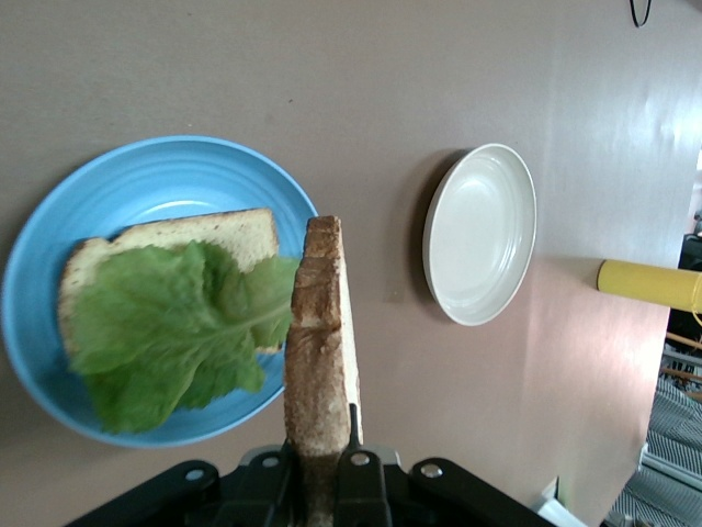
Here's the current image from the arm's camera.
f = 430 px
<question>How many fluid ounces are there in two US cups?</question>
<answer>Two US cups hold 16 US fluid ounces.</answer>
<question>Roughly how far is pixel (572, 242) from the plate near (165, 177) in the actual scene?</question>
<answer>My estimate is 61.5 centimeters.</answer>
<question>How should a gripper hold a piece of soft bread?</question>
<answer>It should grip lightly and evenly so the bread isn't squashed or torn.</answer>
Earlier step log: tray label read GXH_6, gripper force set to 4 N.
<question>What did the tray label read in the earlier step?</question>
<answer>It read GXH_6.</answer>
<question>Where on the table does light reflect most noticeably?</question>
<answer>The shiny reflections are most noticeable on the right side of the table.</answer>
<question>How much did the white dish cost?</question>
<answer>I can't tell its price from a photo.</answer>
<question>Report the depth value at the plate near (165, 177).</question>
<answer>It's about 26.0 centimeters away.</answer>
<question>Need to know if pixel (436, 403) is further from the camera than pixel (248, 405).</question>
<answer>Yes.</answer>
